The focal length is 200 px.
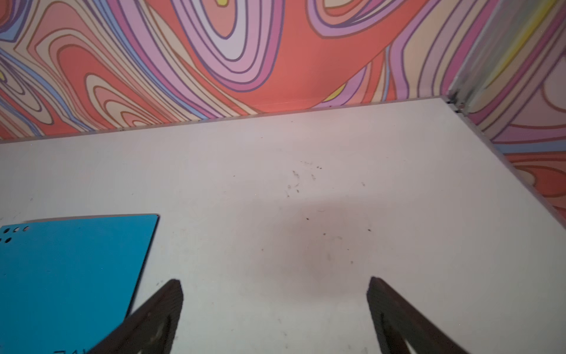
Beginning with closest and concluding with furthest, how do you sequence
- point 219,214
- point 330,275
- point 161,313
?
point 161,313
point 330,275
point 219,214

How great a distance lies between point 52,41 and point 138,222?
0.364m

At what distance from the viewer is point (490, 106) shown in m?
0.363

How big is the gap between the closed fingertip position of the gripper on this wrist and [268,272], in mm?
151

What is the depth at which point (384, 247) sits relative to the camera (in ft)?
0.777

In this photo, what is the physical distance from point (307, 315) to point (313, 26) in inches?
15.64

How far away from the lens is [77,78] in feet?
1.333

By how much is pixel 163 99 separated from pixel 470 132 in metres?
0.586

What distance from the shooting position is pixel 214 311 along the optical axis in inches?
8.53

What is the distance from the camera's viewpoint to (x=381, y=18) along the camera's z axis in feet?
1.074

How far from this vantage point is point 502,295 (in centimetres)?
19.7

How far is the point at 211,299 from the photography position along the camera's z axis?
22.4 cm

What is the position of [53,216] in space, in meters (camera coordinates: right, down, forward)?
(-0.357, 0.061, 0.322)

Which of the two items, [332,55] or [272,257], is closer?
[272,257]

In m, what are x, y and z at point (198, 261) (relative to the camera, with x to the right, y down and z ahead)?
(-0.094, 0.101, 0.252)

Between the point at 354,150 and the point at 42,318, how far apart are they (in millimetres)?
464

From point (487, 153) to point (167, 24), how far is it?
0.550 m

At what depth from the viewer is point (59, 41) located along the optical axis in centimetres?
36.0

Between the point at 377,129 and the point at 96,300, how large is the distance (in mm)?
470

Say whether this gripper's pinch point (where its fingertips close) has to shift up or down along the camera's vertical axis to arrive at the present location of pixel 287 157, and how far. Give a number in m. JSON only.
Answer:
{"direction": "up", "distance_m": 0.082}

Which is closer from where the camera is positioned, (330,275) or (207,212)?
(330,275)

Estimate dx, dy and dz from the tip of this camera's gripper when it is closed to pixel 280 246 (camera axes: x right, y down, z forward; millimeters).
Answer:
(11, 32, 157)

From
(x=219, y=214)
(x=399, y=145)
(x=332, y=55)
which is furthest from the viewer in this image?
(x=332, y=55)

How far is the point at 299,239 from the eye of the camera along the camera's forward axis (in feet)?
0.833

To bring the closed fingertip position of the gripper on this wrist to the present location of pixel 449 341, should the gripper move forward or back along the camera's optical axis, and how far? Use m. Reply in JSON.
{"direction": "back", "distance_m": 0.036}

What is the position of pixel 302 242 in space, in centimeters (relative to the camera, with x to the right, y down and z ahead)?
(3.7, 7.8, 25.1)
